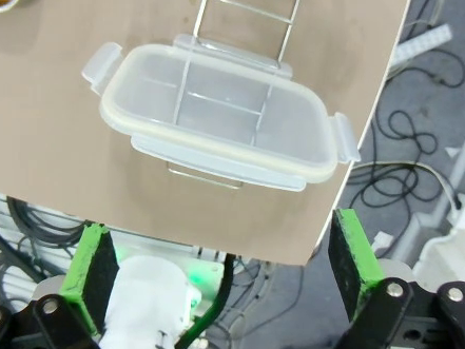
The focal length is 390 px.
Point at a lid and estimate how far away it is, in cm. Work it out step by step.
Pixel: (217, 116)
Endpoints: (87, 79), (358, 155)
Size in pixels = √((358 − 87)² + (155 − 79)²) = 281 px
Real size ≈ 22.6 cm
Distance = focal length × real size / size in pixels = 390 × 22.6 / 281 = 31.4 cm
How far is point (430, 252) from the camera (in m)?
1.423
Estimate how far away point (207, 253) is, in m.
0.636
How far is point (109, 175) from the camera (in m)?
0.435
